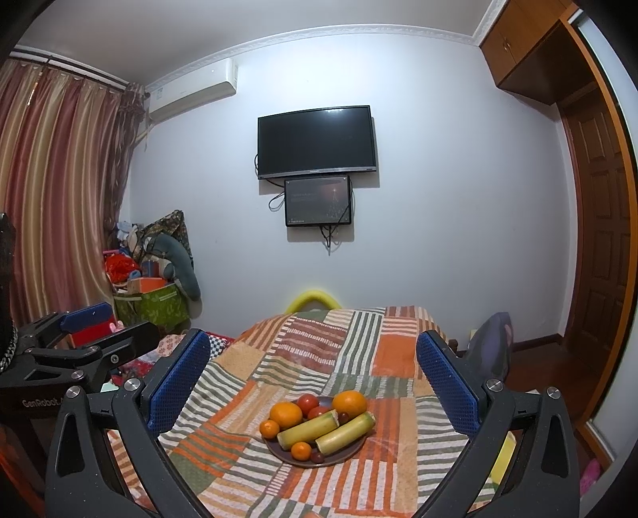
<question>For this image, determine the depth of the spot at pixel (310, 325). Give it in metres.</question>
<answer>0.77 m</answer>
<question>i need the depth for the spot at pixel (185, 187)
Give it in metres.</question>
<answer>1.63 m</answer>
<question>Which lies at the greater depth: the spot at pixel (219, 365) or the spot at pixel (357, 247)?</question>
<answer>the spot at pixel (357, 247)</answer>
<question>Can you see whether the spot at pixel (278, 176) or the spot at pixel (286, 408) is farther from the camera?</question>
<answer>the spot at pixel (278, 176)</answer>
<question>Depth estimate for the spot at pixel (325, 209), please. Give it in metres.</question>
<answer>1.40 m</answer>
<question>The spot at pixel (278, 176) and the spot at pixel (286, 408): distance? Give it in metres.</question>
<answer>1.31 m</answer>
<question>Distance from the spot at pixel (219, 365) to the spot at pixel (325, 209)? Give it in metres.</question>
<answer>1.05 m</answer>
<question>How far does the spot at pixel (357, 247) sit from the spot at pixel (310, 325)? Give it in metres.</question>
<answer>0.81 m</answer>
